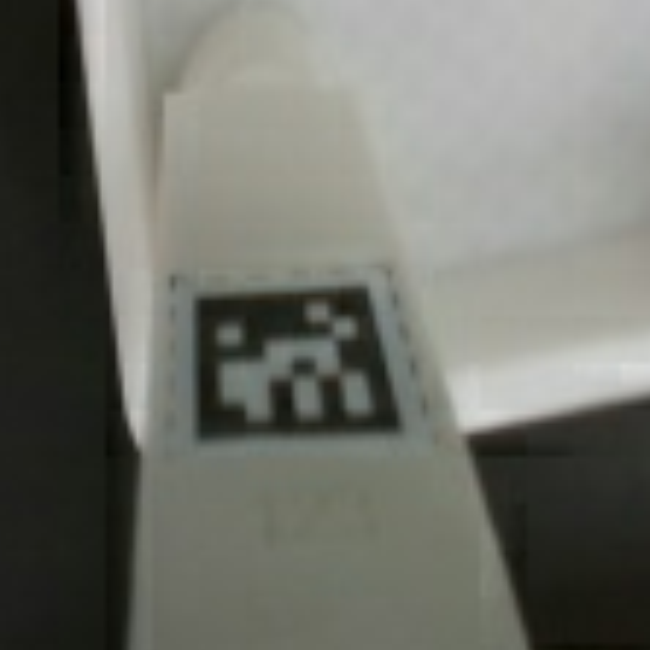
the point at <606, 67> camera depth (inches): 7.1
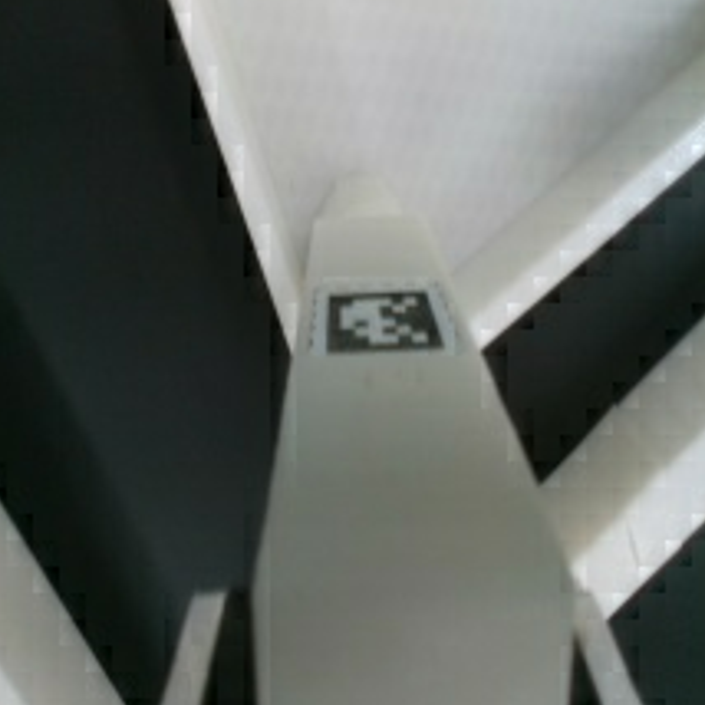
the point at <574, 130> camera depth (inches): 7.1
